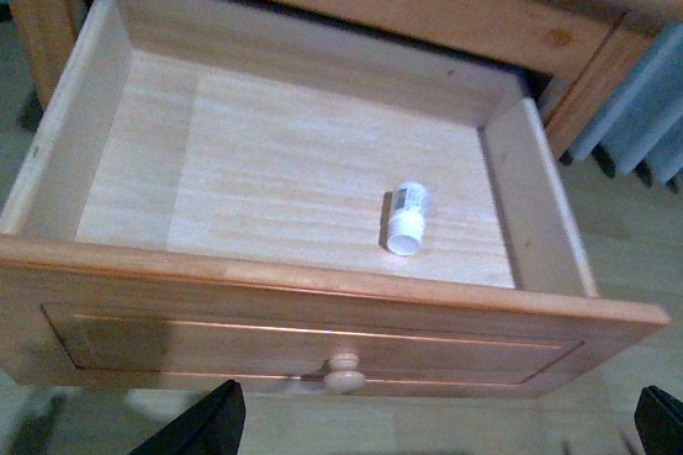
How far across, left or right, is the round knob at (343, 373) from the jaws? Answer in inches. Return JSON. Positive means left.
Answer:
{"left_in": 1.6}
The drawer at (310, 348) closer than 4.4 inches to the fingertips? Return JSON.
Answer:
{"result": false}
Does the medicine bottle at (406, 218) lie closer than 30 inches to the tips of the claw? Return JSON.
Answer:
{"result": true}
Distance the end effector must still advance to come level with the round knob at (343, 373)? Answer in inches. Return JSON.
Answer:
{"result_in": 6.7}
